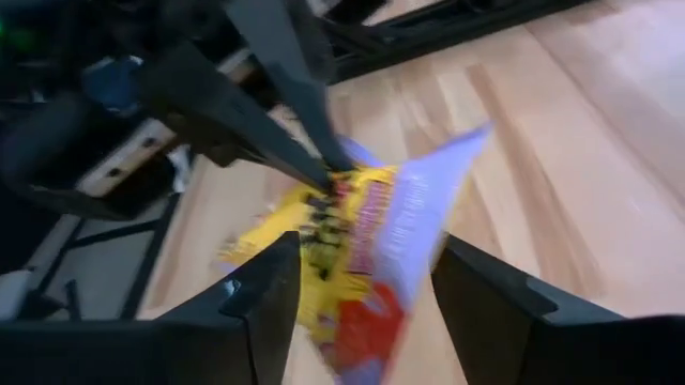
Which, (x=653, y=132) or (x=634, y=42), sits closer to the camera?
(x=653, y=132)

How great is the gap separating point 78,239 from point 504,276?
2369 mm

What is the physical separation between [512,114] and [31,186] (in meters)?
0.29

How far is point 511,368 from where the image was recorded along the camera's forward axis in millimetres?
67

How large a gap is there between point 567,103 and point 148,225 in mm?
1917

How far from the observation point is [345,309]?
0.09 m

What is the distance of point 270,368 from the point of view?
71 mm

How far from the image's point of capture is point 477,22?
0.35 m

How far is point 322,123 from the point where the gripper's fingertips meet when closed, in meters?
0.04

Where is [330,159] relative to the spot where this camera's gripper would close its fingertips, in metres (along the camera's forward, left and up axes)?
(0.001, 0.014, 0.028)

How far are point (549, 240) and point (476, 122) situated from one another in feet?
0.39

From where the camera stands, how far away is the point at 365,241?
9.5 cm

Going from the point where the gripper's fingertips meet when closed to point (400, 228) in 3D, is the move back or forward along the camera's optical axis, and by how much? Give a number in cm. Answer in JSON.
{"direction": "back", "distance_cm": 1.9}

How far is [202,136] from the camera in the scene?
0.465 ft

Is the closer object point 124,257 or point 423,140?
point 423,140

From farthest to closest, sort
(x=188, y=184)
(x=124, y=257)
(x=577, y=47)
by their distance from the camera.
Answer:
(x=124, y=257) → (x=188, y=184) → (x=577, y=47)

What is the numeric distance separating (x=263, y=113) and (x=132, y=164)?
73mm

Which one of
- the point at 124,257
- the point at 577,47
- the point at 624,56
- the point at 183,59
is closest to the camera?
the point at 183,59

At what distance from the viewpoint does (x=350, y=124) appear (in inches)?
13.33

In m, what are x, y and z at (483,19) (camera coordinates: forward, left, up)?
(0.348, -0.144, 0.172)

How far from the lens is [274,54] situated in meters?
0.12

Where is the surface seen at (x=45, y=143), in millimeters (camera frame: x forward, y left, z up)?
(123, 106, 17)

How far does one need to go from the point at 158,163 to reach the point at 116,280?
174.1cm

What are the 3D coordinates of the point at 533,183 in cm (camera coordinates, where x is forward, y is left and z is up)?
(22.8, -12.7, 0.5)

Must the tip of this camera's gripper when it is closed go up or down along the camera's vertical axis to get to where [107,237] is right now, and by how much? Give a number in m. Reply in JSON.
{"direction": "down", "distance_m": 0.232}

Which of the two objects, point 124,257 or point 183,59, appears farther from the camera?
point 124,257

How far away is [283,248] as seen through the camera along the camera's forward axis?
90 millimetres
